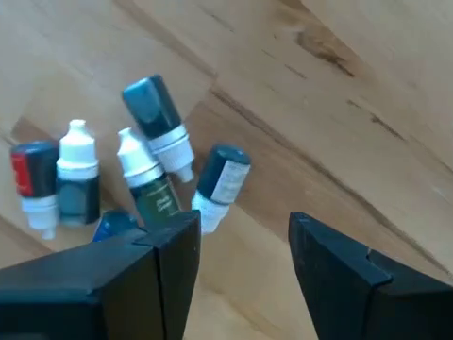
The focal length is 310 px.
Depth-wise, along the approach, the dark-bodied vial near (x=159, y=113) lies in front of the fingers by 33 millimetres.
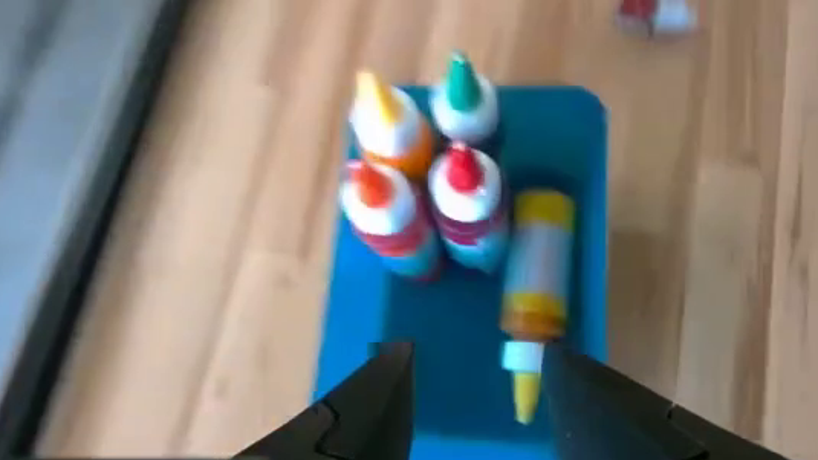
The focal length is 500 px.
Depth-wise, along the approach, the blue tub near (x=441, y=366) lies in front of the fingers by 146 millimetres.
